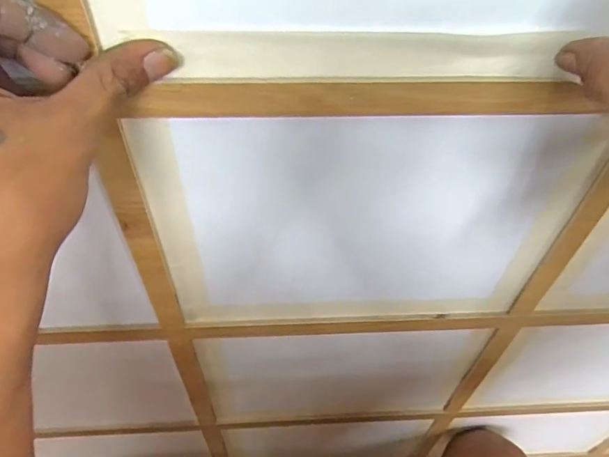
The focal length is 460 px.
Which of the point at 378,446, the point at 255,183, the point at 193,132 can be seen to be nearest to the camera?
the point at 193,132

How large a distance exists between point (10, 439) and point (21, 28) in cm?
18.1

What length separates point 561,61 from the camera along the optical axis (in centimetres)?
23.0

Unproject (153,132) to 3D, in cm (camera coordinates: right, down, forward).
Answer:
(-8.5, -5.4, 25.9)

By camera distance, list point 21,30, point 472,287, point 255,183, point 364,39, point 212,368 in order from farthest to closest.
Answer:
point 212,368, point 472,287, point 255,183, point 364,39, point 21,30

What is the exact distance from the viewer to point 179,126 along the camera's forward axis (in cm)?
25.8

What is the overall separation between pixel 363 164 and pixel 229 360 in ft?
0.937

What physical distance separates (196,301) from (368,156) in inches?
7.80

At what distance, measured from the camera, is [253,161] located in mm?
284

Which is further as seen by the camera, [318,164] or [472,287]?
[472,287]

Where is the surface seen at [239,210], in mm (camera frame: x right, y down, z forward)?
(-44, -13, 311)

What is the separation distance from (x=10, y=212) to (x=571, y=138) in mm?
291

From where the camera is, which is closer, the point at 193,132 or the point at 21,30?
the point at 21,30

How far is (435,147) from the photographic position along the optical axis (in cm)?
27.7

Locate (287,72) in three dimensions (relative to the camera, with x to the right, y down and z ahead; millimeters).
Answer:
(-9, -80, 235)

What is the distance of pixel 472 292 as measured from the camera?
1.301 ft

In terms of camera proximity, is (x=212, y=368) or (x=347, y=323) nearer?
(x=347, y=323)

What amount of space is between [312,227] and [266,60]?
12.9cm

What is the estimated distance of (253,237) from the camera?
0.334 metres

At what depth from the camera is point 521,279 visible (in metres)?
0.386

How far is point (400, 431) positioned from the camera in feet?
2.298

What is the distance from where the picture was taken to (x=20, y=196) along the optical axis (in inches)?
6.84

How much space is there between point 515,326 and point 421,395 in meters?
0.191
